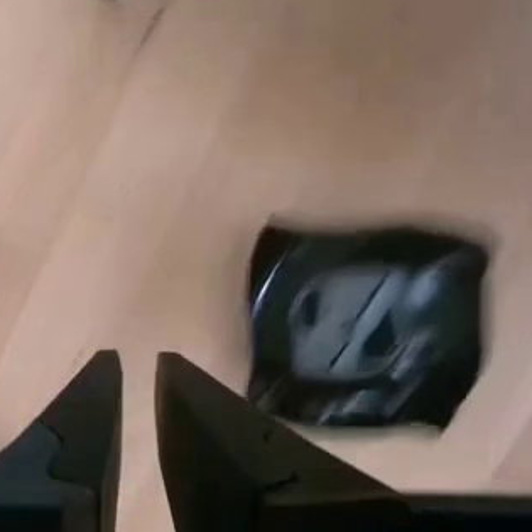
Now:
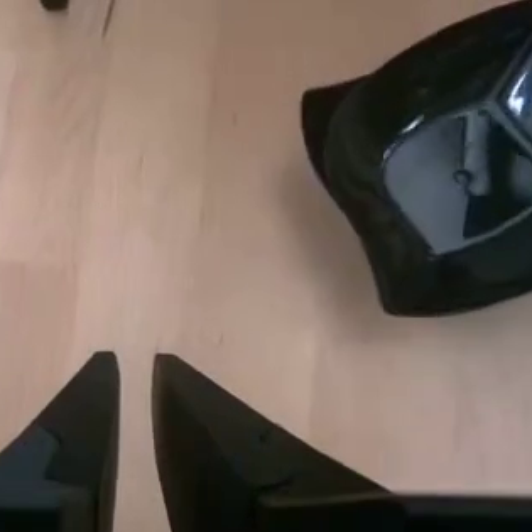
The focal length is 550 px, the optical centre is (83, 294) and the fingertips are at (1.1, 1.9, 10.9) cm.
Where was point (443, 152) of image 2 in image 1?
[347, 307]
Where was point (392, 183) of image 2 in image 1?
[301, 314]
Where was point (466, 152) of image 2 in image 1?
[359, 317]
